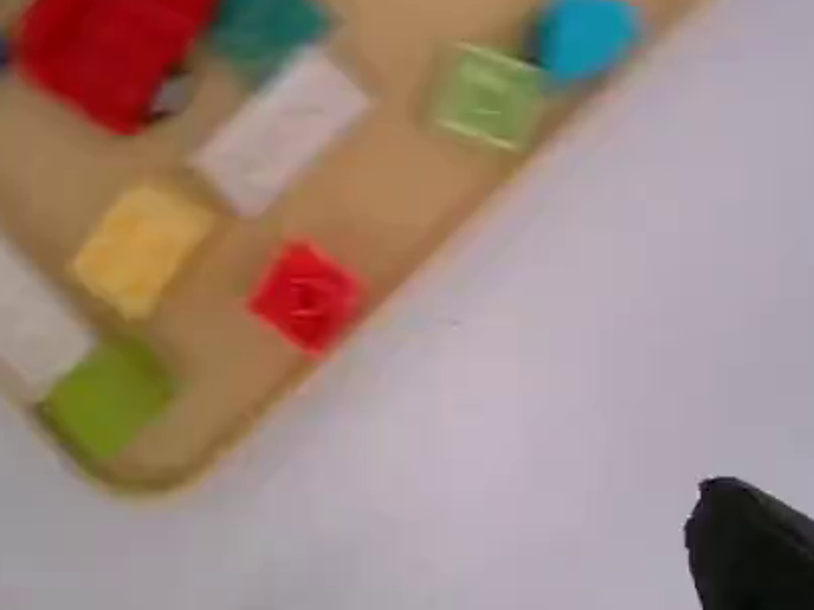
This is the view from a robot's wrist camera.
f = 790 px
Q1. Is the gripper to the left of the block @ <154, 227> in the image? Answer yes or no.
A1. no

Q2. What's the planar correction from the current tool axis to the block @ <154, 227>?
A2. 5.7cm to the left, 5.1cm down

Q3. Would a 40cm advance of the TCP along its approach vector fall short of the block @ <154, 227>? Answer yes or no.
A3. no

